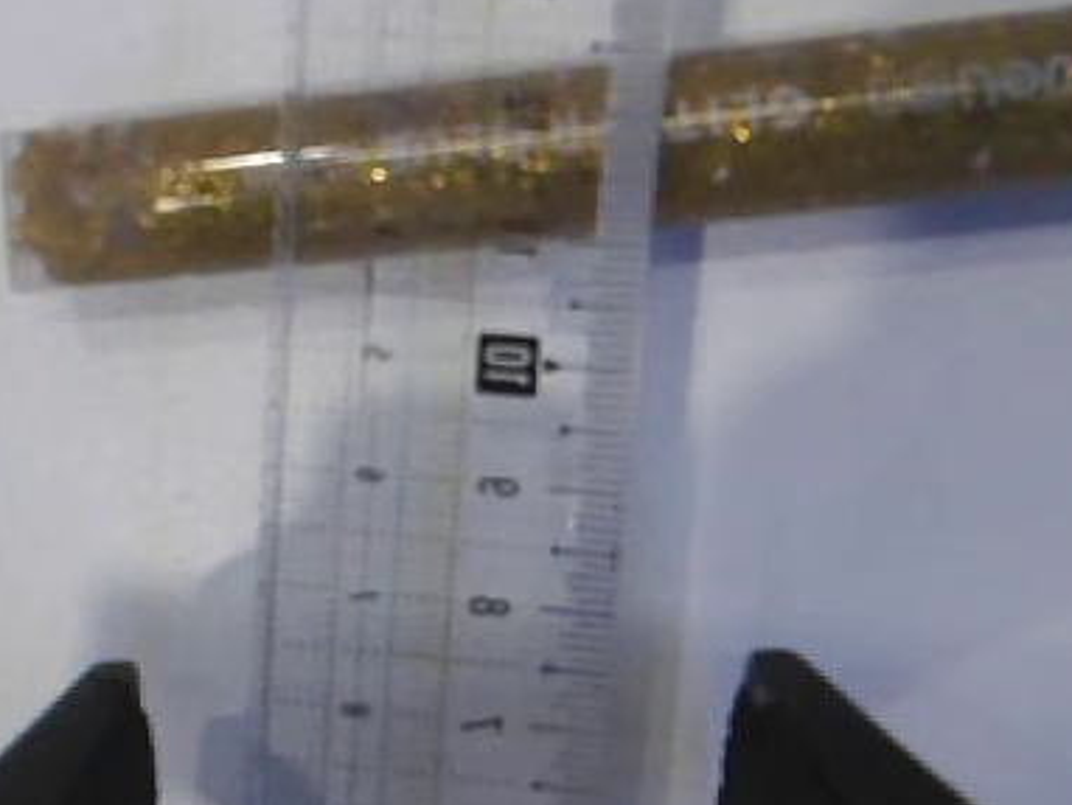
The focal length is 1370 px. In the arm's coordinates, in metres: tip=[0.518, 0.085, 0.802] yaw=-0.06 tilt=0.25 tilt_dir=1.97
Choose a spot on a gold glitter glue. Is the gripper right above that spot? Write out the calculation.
Gold glitter glue: at (604, 169)
Spot straight below the gripper: (430, 696)
Offset right in the picture ≈ 0.013 m
Offset up in the picture ≈ 0.046 m
Picture right, in the arm's axes = (cos(yaw), sin(yaw)) = (cos(-0.06), sin(-0.06)) = (0.998, -0.060)
Picture up, in the arm's axes = (-sin(yaw), cos(yaw)) = (0.060, 0.998)
Move = offset right * picture right + offset up * picture up = 0.013 * (0.998, -0.060) + 0.046 * (0.060, 0.998) = (0.016, 0.045) m
New position = tip + move = (0.518, 0.085) + (0.016, 0.045) = (0.534, 0.130) m
Length of the move = sqrt(0.016^2 + 0.045^2) = 0.048 m
Lined up (within 0.02 m)? 0.048 >= 0.02, so no
